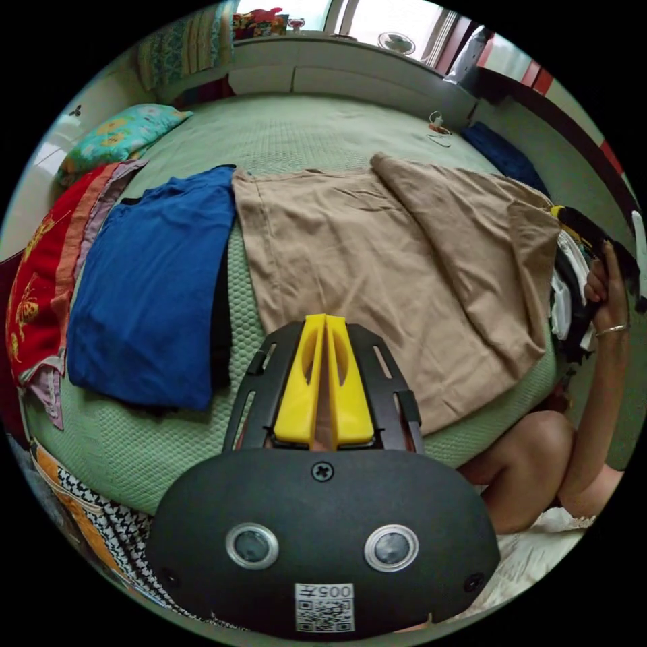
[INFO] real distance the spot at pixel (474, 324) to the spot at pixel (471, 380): 3.7in
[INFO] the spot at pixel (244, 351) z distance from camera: 8.5in
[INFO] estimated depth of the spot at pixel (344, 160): 13.2in
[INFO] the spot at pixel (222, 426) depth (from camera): 7.7in
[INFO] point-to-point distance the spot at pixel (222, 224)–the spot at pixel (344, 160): 12.7in
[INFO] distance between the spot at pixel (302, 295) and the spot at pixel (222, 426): 7.7in
